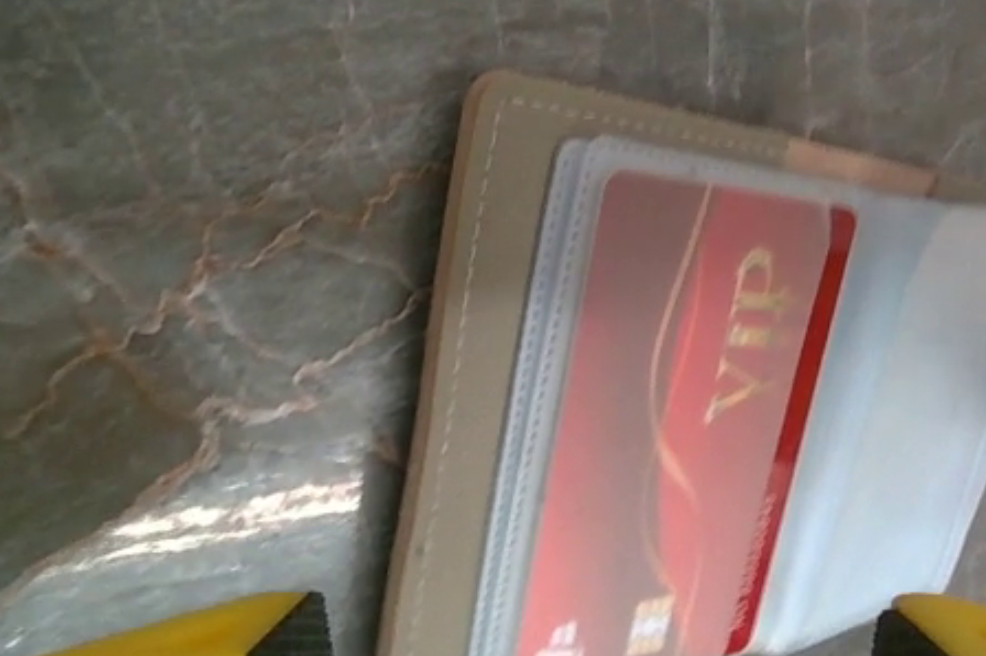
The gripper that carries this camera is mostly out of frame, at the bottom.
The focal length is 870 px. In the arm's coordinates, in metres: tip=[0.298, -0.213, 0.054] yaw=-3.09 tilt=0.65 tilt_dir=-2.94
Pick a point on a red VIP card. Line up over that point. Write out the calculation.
Red VIP card: pixel (711, 289)
Going straight down, the gripper lands at: (453, 496)
Gap right in the image: about 0.044 m
Gap up in the image: about 0.022 m
Image right, in the arm's axes = (cos(yaw), sin(yaw)) = (cos(-3.09), sin(-3.09)) = (-0.999, -0.052)
Image up, in the arm's axes = (-sin(yaw), cos(yaw)) = (0.052, -0.999)
Move = gap right * image right + gap up * image up = 0.044 * (-0.999, -0.052) + 0.022 * (0.052, -0.999) = (-0.043, -0.024) m
Target = tip + move = (0.298, -0.213) + (-0.043, -0.024) = (0.255, -0.237) m
Length of the move = sqrt((-0.043)^2 + (-0.024)^2) = 0.049 m
Lined up before the move (within 0.02 m)? 0.049 >= 0.02, so no
